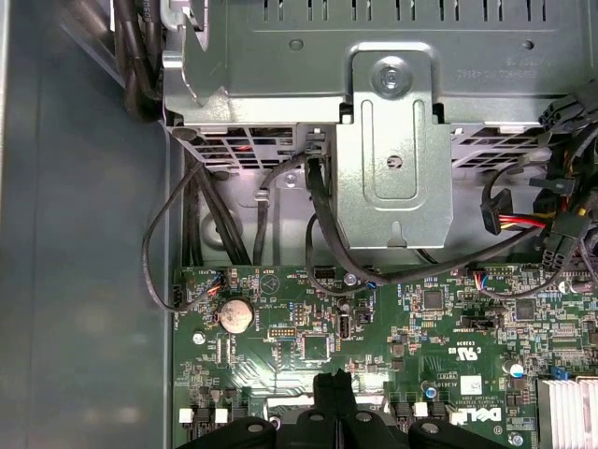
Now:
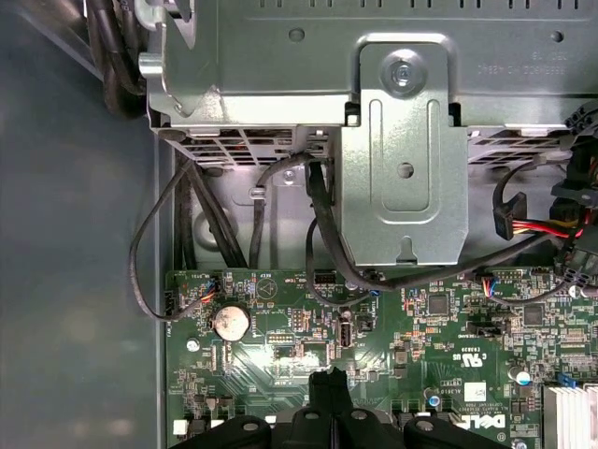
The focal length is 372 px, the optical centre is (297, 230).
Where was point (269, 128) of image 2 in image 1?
[272, 127]
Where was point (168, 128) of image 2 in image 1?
[181, 127]
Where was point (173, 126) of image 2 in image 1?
[186, 125]
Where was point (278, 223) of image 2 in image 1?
[281, 223]
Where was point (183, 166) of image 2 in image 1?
[192, 168]
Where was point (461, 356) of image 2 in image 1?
[456, 350]
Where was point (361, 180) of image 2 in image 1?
[354, 171]
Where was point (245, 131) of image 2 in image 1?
[250, 130]
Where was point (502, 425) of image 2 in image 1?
[498, 418]
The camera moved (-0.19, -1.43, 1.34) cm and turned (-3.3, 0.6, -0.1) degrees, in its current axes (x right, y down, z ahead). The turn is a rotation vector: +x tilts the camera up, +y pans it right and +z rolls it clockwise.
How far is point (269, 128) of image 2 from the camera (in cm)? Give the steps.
In image 1: (272, 127)
Lens distortion: small
Corrected for the turn = (272, 127) rotated by (3.3, -0.6, 0.1) degrees = (268, 103)
Shift in y = 103 − 128 = -25 px
Pixels from centre = 103 − 230 = -127 px
Depth = (focal length × move down − pixels from centre × move ahead) / shift = (372 × (-1.43) − (-127) × 1.34) / (-25) = (-531.96 − (-170.18)) / (-25) = -361.78 / (-25) = 14.5 cm
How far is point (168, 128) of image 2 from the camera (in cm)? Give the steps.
In image 1: (181, 127)
Lens distortion: small
Corrected for the turn = (181, 127) rotated by (3.3, -0.6, 0.1) degrees = (175, 103)
Shift in y = 103 − 128 = -25 px
Pixels from centre = 103 − 230 = -127 px
Depth = (focal length × move down − pixels from centre × move ahead) / shift = (372 × (-1.43) − (-127) × 1.34) / (-25) = (-531.96 − (-170.18)) / (-25) = -361.78 / (-25) = 14.5 cm
